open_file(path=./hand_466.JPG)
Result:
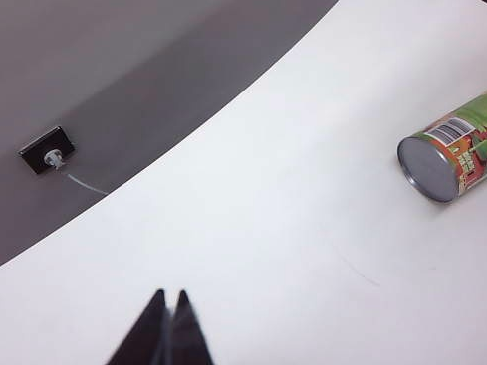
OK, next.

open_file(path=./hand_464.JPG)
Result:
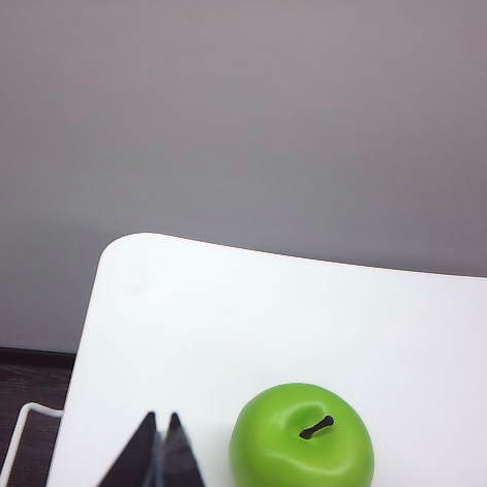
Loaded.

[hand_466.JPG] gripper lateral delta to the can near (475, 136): right by 9.1 in
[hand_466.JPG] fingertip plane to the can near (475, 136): 10.8 in
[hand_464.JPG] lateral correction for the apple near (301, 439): right
